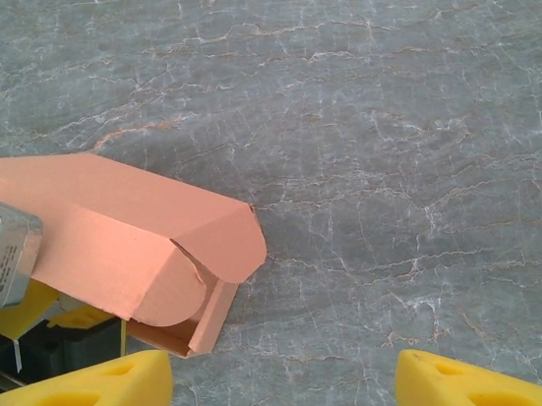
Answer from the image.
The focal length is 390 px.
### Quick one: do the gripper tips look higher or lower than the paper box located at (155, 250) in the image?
Lower.

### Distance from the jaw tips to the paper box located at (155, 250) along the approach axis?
8.4 centimeters.

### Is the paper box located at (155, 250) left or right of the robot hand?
Left.

